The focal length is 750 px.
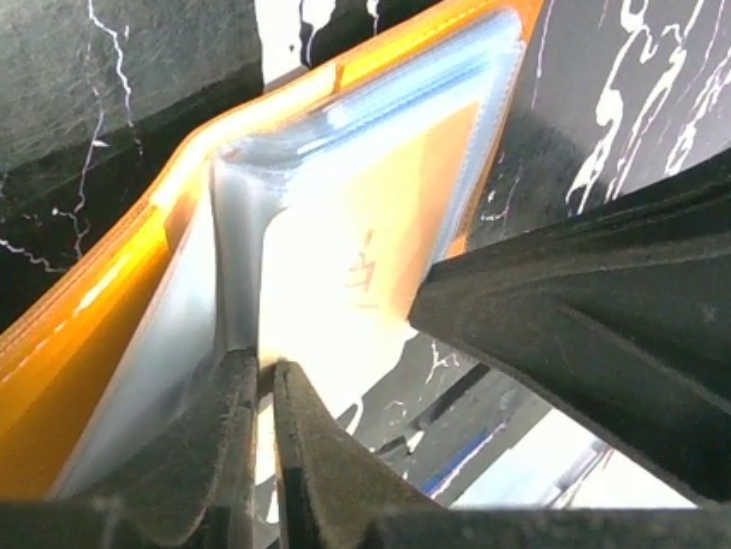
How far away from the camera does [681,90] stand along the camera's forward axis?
311 millimetres

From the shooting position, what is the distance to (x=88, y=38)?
0.091 metres

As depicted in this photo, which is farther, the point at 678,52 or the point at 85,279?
the point at 678,52

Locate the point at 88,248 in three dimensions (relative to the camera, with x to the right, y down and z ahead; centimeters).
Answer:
(-4.3, -0.4, 11.1)

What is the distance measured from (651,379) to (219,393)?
0.099m

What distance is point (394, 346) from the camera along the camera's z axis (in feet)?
0.612

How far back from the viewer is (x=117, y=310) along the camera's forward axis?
0.110 metres

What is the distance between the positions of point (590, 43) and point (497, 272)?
8.5cm

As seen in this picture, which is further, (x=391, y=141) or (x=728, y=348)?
(x=728, y=348)

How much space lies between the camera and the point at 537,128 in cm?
22.1

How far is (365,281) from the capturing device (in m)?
0.153

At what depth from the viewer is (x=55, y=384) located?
0.347 feet

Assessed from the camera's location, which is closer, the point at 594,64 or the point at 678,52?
the point at 594,64

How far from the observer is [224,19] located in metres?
0.107

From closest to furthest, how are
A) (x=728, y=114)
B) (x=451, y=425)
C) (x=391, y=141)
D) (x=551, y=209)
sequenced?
1. (x=391, y=141)
2. (x=551, y=209)
3. (x=451, y=425)
4. (x=728, y=114)

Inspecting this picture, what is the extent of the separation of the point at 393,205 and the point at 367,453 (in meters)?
0.061

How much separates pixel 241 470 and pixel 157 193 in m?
0.044

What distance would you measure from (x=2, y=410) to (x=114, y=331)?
20mm

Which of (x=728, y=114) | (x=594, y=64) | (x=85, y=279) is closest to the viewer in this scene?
(x=85, y=279)

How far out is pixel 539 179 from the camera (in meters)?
0.246

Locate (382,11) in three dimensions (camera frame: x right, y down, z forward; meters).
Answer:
(0.003, -0.047, 0.135)

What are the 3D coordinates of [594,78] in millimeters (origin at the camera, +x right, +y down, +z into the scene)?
(68, -59, 233)

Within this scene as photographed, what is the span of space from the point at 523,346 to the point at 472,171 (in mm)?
44
